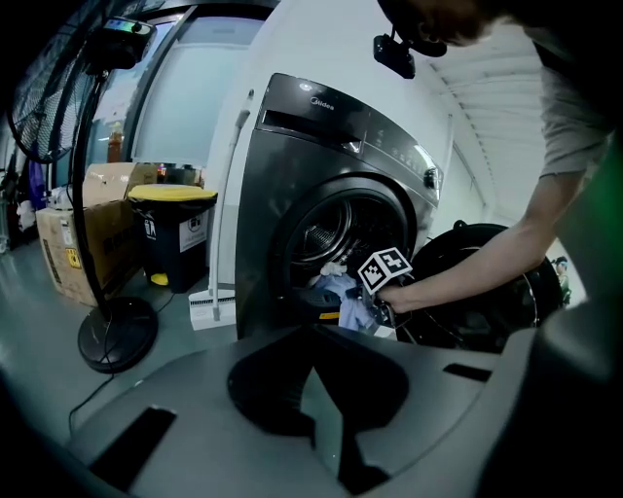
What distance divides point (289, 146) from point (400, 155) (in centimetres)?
25.8

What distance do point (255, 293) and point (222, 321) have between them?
43.2cm

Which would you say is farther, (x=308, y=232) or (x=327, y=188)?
(x=308, y=232)

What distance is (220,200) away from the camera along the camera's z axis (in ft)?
1.417

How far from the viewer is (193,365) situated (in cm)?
4.4

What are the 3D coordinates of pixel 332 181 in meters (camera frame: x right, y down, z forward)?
(0.045, -0.138, 0.272)

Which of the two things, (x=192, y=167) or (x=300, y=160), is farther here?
(x=192, y=167)

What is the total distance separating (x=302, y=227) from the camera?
0.300 meters

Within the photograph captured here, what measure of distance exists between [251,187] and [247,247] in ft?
0.382

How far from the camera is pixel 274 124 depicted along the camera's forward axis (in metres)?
0.202

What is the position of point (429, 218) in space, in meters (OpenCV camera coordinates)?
(0.399, -0.109, 0.401)

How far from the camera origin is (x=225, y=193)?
430 mm

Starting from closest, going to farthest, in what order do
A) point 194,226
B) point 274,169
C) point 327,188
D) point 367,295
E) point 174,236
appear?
1. point 274,169
2. point 327,188
3. point 367,295
4. point 174,236
5. point 194,226

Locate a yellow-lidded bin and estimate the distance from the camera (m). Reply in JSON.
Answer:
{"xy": [173, 232], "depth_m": 0.538}

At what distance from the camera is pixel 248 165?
8.73 inches

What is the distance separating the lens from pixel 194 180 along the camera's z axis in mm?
1067

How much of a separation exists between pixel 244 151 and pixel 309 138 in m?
0.766

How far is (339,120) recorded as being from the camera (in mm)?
218
